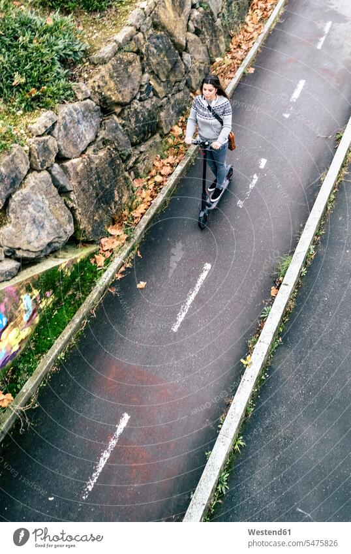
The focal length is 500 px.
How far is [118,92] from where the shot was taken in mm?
8516

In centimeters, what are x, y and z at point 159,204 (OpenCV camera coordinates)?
(-29, -132, 916)

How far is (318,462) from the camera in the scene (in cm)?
649

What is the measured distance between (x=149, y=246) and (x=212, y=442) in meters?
3.58

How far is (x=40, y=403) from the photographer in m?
7.38

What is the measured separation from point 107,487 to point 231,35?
10248 mm

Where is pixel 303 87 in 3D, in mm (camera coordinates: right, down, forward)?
(2808, -4144, 10977)

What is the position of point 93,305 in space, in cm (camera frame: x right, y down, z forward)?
(-134, 46, 818)

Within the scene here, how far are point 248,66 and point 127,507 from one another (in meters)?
9.55

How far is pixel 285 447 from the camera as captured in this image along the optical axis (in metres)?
6.65

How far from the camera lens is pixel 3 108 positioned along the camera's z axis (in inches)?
297

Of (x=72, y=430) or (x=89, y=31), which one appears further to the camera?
(x=89, y=31)

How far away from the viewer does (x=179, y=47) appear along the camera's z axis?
10055 millimetres

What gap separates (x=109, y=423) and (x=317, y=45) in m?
9.92

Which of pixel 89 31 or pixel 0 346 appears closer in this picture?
pixel 0 346

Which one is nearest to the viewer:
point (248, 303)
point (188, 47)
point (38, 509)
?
point (38, 509)

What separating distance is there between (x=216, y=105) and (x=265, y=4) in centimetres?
725

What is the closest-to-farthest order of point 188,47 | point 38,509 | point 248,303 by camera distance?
point 38,509, point 248,303, point 188,47

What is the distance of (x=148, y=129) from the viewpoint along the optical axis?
9.41 metres

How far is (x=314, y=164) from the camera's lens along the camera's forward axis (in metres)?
9.55

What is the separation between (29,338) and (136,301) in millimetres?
1775

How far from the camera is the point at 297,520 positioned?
6.12 m

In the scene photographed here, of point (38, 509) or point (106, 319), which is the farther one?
point (106, 319)
